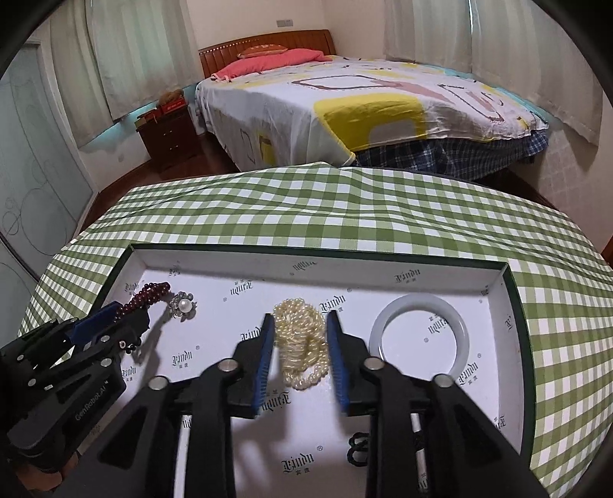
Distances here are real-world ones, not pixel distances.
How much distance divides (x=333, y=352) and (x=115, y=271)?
8.34 inches

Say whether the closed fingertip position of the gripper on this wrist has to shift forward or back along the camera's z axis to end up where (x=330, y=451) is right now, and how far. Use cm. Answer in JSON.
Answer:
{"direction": "back", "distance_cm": 2.9}

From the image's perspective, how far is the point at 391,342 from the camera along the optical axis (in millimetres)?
136

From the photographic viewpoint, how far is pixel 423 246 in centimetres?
16.5

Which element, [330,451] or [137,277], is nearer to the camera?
[330,451]

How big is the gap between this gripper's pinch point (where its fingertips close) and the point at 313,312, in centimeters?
2.2

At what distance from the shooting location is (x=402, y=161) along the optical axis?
367 millimetres

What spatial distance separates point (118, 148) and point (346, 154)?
7.798 feet

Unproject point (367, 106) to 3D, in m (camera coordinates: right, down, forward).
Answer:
(0.105, -0.238, 0.289)

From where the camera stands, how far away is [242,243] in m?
0.21

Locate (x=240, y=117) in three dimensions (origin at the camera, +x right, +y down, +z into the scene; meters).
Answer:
(-0.169, -0.416, 0.568)

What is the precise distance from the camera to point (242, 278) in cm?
18.4

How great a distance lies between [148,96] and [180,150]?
0.67 m

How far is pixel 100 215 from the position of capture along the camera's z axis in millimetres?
1474

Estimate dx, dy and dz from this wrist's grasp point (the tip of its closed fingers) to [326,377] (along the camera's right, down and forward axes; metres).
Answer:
(0.016, 0.033, 0.001)

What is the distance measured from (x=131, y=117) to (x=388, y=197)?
2.36 meters

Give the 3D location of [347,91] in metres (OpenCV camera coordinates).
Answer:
(0.089, -0.312, 0.338)

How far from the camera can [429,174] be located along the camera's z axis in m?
0.28

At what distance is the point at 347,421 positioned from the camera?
11.0 centimetres

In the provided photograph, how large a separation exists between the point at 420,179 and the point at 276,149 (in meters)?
0.30

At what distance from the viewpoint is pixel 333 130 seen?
0.29 meters

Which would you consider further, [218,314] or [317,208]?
[317,208]

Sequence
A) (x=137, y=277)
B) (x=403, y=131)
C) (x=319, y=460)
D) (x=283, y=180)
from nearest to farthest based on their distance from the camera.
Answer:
(x=319, y=460) → (x=137, y=277) → (x=283, y=180) → (x=403, y=131)

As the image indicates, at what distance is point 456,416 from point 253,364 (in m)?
0.07

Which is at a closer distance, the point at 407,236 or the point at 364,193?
the point at 407,236

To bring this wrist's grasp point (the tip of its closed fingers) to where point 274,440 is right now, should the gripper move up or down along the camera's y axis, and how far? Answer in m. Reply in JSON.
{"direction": "down", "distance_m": 0.068}

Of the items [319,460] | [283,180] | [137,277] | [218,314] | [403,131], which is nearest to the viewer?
[319,460]
